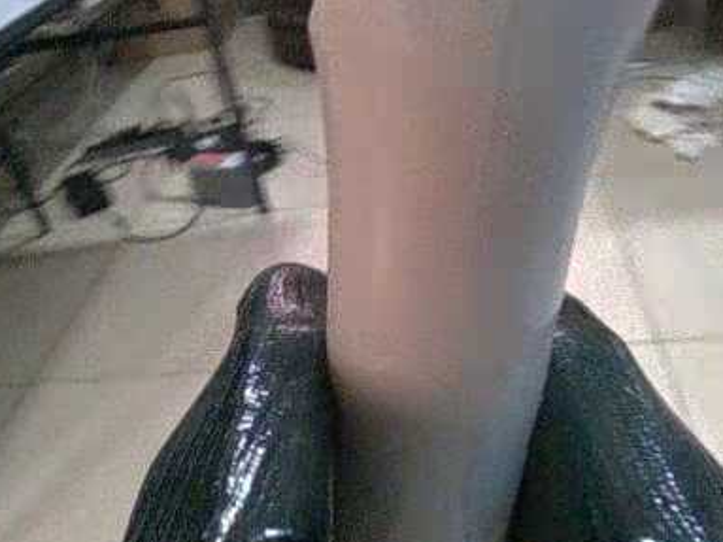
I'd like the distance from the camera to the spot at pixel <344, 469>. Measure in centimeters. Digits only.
7
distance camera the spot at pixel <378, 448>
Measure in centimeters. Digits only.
7
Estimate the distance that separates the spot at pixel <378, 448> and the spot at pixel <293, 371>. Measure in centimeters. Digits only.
1
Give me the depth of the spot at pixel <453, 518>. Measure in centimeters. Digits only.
7
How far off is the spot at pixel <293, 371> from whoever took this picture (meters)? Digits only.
0.07
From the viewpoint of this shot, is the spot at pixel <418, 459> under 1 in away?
No
